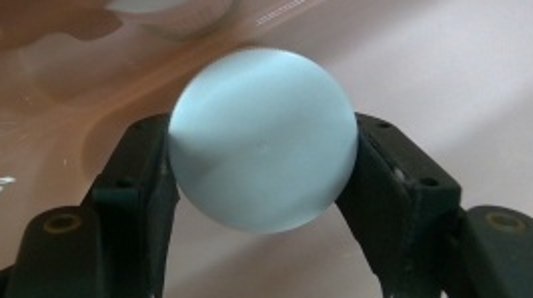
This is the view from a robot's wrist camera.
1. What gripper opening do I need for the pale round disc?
Roughly 4.0 cm.
